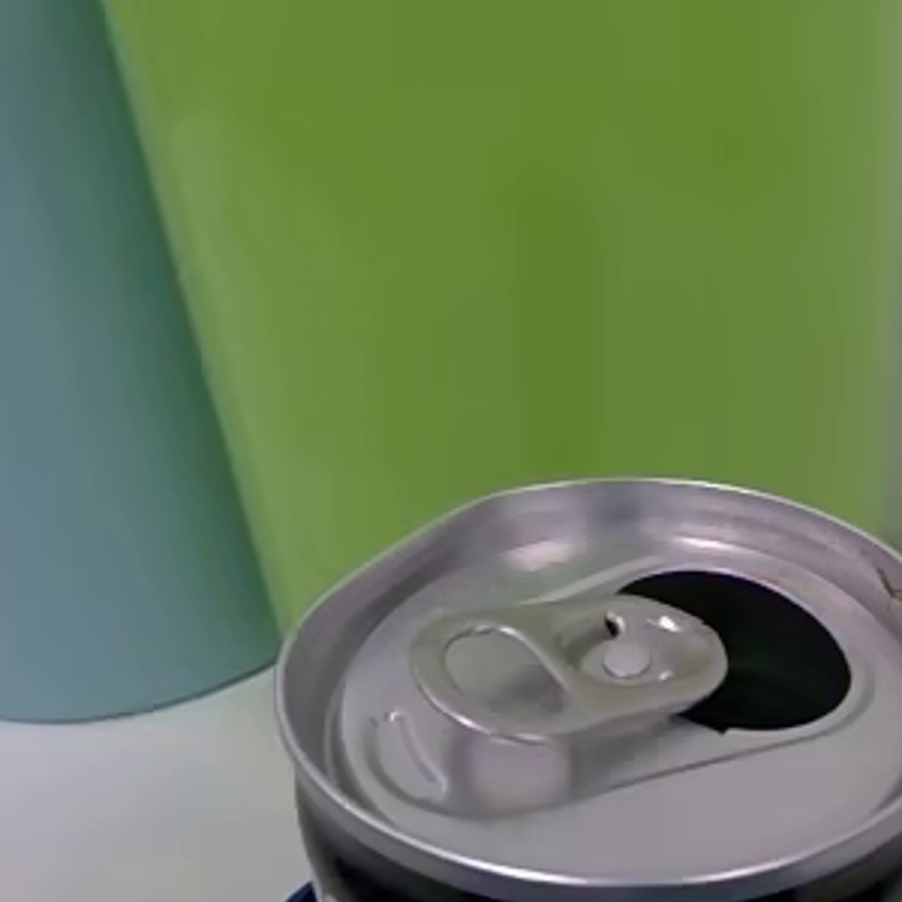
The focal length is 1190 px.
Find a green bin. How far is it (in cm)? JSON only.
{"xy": [431, 133], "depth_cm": 17.9}
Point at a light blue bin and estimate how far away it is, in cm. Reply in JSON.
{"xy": [76, 503], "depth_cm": 30.3}
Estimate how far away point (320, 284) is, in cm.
19.8
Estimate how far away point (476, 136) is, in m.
0.179
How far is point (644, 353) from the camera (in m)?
0.202
